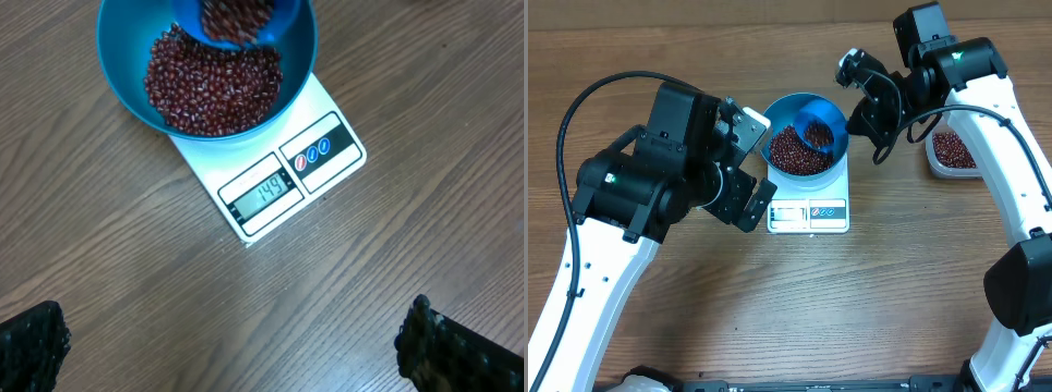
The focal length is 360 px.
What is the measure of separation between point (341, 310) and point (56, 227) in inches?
11.71

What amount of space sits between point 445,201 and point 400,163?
0.061 m

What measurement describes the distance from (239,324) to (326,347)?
0.089 meters

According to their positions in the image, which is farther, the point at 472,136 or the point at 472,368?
the point at 472,136

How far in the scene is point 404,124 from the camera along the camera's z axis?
1.266ft

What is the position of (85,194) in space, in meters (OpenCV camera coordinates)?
(-0.178, -0.002, 0.346)

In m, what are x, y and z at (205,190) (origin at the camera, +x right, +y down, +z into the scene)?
(-0.058, -0.006, 0.358)

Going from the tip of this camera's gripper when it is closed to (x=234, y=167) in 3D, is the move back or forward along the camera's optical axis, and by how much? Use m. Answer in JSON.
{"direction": "forward", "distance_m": 0.246}

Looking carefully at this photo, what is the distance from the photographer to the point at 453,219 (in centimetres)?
38.2

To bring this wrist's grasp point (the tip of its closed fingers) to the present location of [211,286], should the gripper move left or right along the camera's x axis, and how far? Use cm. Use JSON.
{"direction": "left", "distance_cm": 4.4}

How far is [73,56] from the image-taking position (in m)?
0.358

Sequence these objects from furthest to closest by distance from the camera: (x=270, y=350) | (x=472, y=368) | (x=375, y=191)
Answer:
(x=375, y=191), (x=270, y=350), (x=472, y=368)

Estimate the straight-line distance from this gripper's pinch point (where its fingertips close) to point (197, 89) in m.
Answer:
0.250

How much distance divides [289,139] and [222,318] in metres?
0.188

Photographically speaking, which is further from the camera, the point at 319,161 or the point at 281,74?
the point at 319,161

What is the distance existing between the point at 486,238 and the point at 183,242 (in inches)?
12.38

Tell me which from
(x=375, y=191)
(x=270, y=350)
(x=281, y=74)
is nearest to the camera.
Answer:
(x=281, y=74)

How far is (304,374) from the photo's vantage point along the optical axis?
1.153ft

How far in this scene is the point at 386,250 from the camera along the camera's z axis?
0.371 metres

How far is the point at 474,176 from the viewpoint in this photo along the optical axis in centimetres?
38.8

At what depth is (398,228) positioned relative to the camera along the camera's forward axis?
1.230 feet

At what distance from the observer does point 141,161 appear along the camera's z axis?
13.96 inches

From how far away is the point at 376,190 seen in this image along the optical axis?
37.6 centimetres

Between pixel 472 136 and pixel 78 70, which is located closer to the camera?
pixel 78 70

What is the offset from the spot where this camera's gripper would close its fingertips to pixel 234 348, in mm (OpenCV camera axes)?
(-21, 117, 252)

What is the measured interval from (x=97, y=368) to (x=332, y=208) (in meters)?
0.281

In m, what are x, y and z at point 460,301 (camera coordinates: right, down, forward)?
(0.203, 0.108, 0.374)
